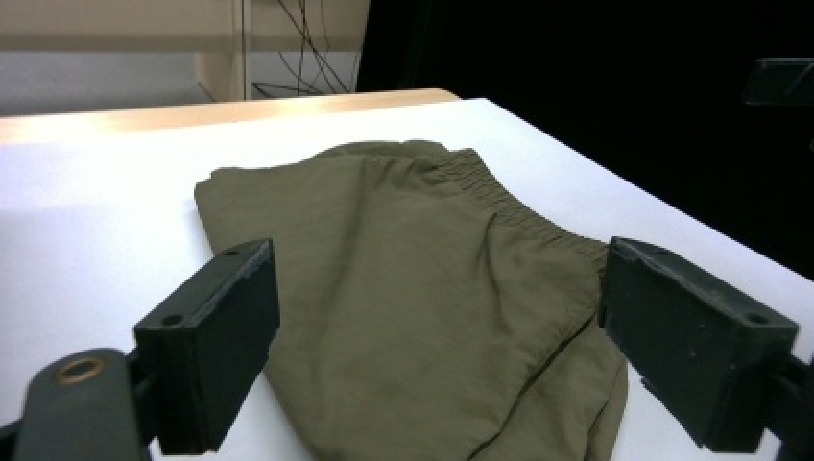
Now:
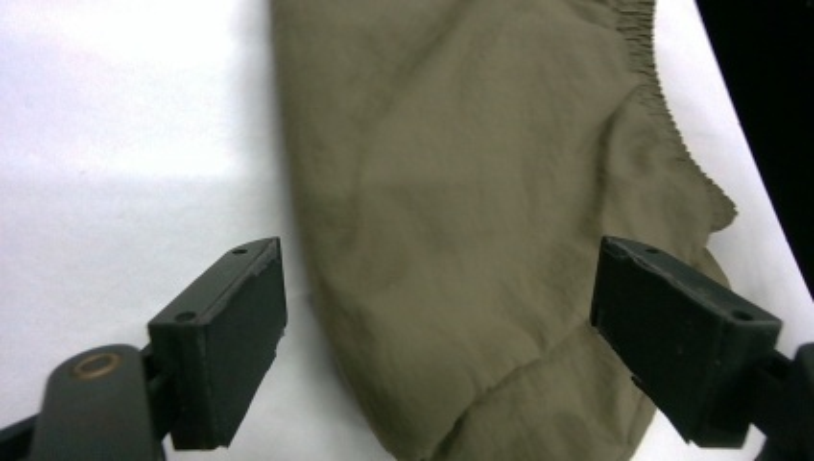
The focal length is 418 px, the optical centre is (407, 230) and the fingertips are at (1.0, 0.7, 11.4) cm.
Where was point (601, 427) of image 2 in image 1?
[561, 456]
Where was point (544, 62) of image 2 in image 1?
[419, 241]
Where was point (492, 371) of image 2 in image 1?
[456, 455]
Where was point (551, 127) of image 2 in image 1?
[443, 275]
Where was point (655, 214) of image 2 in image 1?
[543, 287]
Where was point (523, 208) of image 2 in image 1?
[447, 336]
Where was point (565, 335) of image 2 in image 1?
[510, 407]
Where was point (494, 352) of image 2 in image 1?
[456, 442]
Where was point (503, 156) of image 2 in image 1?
[417, 311]
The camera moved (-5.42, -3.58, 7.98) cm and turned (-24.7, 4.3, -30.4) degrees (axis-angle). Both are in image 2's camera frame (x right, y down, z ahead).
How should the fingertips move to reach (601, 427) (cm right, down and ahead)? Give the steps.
In image 1: (561, 456)
Lens distortion: small
With the camera's turn undone = (561, 456) rotated by (24.7, -4.3, 30.4) degrees = (437, 293)
Parallax in x = 437 - 601 = -164 px
Pixels from centre = 437 - 407 = 30 px
Depth = (focal length * move right - pixels from centre * move ahead) / parallax = (418 * (-5.42) - 30 * 7.98) / (-164) = (-2265.56 - 239.4) / (-164) = -2504.96 / (-164) = 15.3 cm
Right of the camera = (x - centre x) * depth / focal length = (601 - 407) * 15.3 / 418 = 7.1 cm
Down from the camera = (y - centre y) * depth / focal length = (427 - 230) * 15.3 / 418 = 7.2 cm
Offset = (right, down, depth) - fingertips = (7.1, 7.2, 15.3) - (1.0, 0.7, 11.4) = (6.1, 6.5, 3.9) cm
Between the fingers? no
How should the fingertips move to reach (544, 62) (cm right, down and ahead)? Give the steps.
In image 1: (419, 241)
Lens distortion: small
With the camera's turn undone = (419, 241) rotated by (24.7, -4.3, 30.4) degrees = (431, 57)
Parallax in x = 431 - 544 = -113 px
Pixels from centre = 431 - 407 = 24 px
Depth = (focal length * move right - pixels from centre * move ahead) / parallax = (418 * (-5.42) - 24 * 7.98) / (-113) = (-2265.56 - 191.52) / (-113) = -2457.08 / (-113) = 21.7 cm
Right of the camera = (x - centre x) * depth / focal length = (544 - 407) * 21.7 / 418 = 7.1 cm
Down from the camera = (y - centre y) * depth / focal length = (62 - 230) * 21.7 / 418 = -8.7 cm
Offset = (right, down, depth) - fingertips = (7.1, -8.7, 21.7) - (1.0, 0.7, 11.4) = (6.1, -9.4, 10.3) cm
Between the fingers? no
